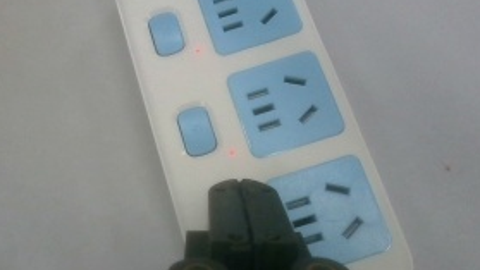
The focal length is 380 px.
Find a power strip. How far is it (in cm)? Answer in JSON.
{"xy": [250, 114], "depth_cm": 13.2}
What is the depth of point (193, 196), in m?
0.128
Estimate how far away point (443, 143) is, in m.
0.155
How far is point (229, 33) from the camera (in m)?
0.139
